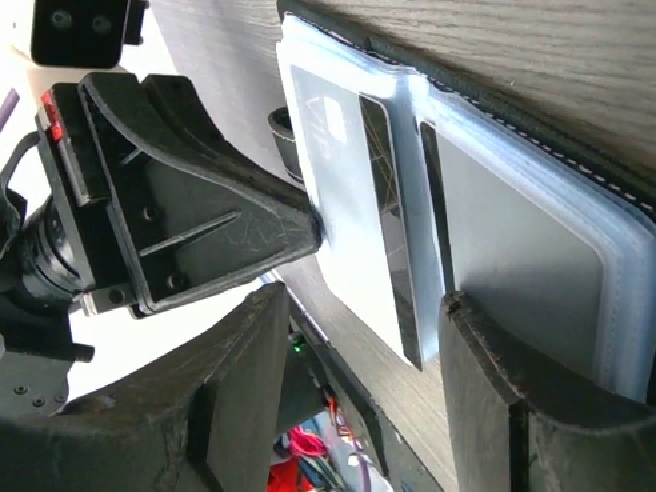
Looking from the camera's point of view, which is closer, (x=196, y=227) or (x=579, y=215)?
(x=579, y=215)

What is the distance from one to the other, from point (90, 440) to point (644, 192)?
0.07 meters

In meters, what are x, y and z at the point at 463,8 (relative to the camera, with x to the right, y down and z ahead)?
(0.025, -0.043, 0.102)

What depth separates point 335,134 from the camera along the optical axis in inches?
6.38

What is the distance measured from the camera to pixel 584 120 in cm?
8.6

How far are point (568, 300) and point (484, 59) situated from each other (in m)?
0.05

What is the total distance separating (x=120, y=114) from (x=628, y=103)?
0.20 meters

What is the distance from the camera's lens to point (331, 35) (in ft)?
0.50

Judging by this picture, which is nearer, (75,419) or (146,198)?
(75,419)

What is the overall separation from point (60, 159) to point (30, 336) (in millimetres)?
117

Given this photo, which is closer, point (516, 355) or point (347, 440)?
point (516, 355)

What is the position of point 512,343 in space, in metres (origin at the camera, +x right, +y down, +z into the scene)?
(0.033, 0.017, 0.101)

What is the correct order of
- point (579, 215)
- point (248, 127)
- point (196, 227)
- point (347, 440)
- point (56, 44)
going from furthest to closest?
point (347, 440) > point (248, 127) > point (56, 44) > point (196, 227) > point (579, 215)

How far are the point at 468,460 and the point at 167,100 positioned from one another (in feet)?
0.66

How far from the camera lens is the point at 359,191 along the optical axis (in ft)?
0.53

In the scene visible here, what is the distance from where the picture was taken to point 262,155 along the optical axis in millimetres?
344

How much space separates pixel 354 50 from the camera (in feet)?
0.47

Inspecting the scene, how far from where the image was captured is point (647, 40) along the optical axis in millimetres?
69

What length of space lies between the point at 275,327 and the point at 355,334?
198 millimetres

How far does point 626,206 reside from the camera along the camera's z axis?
0.08 meters

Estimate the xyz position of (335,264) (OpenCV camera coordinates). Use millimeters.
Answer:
(3, 6, 204)

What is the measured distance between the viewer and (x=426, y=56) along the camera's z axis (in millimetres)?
121

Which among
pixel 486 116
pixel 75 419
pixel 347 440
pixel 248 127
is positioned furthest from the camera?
pixel 347 440
